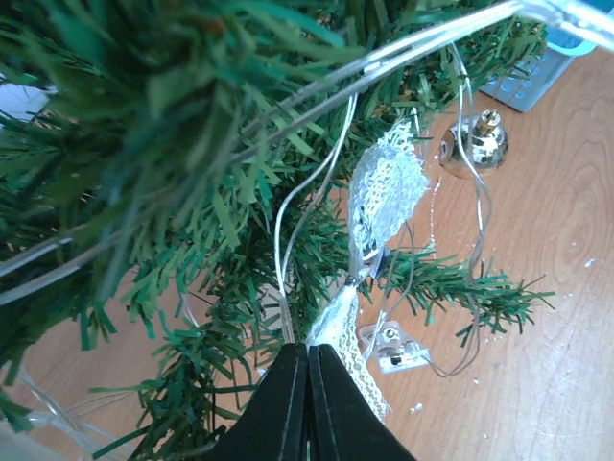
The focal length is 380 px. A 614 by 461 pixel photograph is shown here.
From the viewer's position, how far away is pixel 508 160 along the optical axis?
364mm

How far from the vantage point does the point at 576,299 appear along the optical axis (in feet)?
1.007

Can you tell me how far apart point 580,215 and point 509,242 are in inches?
2.83

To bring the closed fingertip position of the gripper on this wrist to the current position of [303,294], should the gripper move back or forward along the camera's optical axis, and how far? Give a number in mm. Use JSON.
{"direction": "forward", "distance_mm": 72}

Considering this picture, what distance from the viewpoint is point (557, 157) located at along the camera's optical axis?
362 mm

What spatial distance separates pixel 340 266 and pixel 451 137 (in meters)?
0.110

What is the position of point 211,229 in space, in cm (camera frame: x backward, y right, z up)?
(-11.6, -2.8, 0.1)

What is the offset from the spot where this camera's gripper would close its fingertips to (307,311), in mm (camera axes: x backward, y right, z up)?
(-67, 0, 0)

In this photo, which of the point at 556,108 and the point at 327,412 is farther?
the point at 556,108

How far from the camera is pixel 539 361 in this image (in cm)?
29.1

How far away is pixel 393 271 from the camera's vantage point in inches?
6.92

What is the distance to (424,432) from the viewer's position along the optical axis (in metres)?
0.277

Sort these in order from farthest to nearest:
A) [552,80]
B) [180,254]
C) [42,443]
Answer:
[552,80], [42,443], [180,254]

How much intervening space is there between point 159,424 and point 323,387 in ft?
0.179

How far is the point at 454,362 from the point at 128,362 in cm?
26.9

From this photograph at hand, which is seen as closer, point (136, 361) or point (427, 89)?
point (427, 89)

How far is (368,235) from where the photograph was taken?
0.334 ft

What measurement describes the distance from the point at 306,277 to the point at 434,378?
18.5cm

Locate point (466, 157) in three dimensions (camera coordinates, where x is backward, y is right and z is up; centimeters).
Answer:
(-21.1, 9.2, 4.1)

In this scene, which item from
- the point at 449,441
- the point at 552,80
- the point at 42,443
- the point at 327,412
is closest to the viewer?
the point at 327,412

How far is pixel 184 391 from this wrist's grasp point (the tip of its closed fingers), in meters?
0.038

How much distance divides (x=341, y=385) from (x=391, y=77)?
0.327 ft

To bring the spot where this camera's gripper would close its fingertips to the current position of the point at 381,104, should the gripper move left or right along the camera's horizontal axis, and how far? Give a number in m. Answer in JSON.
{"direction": "right", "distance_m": 0.026}

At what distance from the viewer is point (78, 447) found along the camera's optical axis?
0.293m

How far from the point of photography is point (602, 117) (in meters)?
0.375

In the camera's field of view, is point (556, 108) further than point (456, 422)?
Yes

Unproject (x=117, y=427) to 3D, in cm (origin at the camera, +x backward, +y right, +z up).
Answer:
(-29.5, -14.8, -15.6)
